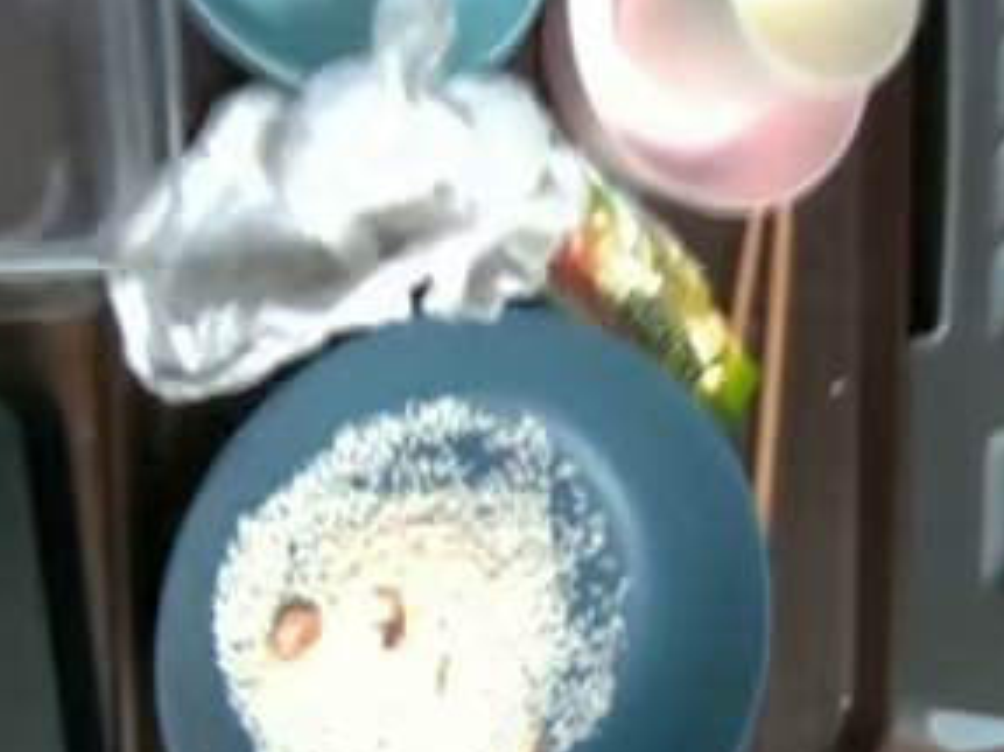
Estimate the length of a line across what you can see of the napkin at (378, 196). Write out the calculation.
Real size: about 13.8 cm
Edges: (131, 362), (529, 96)
Size in pixels = sqrt((529 - 131)^2 + (362 - 96)^2) = 479 px
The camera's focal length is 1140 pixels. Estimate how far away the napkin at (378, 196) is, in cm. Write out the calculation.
Distance = focal length * real size / size in pixels = 1140 * 13.8 / 479 = 32.8 cm
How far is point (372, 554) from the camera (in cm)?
37.7
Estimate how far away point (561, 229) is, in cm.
35.5
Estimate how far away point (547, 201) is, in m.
0.348
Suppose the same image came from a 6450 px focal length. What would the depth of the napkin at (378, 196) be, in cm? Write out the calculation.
Distance = focal length * real size / size in pixels = 6450 * 13.8 / 479 = 185.8 cm
